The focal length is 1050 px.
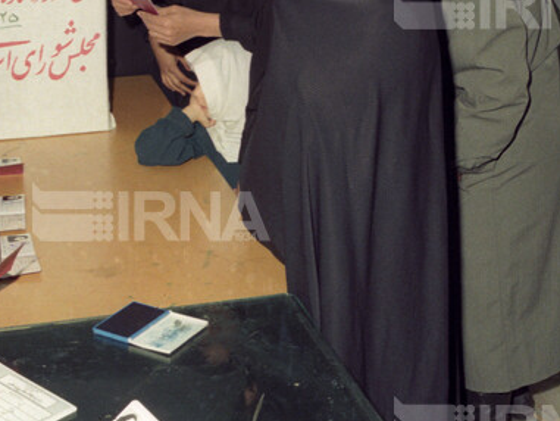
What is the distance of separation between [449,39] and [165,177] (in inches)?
27.8

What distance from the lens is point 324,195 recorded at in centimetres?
199

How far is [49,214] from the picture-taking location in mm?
2211

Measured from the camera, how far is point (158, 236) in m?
2.14

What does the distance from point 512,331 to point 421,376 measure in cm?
48

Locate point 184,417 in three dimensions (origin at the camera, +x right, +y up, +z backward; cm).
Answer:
(-14, -30, -153)

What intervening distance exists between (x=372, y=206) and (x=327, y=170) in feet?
0.40

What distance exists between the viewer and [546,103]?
245 cm

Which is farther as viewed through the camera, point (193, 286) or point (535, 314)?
point (535, 314)

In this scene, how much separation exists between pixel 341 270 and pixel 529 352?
77cm

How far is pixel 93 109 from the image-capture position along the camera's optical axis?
2.61 metres

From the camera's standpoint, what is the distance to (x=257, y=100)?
216 centimetres

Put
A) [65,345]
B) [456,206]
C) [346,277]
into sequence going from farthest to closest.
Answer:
[456,206]
[346,277]
[65,345]

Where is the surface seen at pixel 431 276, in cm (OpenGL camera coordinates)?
(30, -13, -211)

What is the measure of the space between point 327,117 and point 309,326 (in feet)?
1.36

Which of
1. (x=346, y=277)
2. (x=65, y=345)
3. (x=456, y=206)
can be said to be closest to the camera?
(x=65, y=345)

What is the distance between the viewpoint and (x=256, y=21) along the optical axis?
243cm

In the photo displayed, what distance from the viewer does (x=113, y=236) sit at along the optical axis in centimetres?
213

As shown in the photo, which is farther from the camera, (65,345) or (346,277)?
(346,277)

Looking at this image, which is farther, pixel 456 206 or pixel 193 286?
pixel 456 206

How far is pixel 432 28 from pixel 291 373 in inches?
30.6

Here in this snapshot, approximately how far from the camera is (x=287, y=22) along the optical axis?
2.00 meters

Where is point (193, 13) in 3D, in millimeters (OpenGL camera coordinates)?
(-236, 534, -2831)
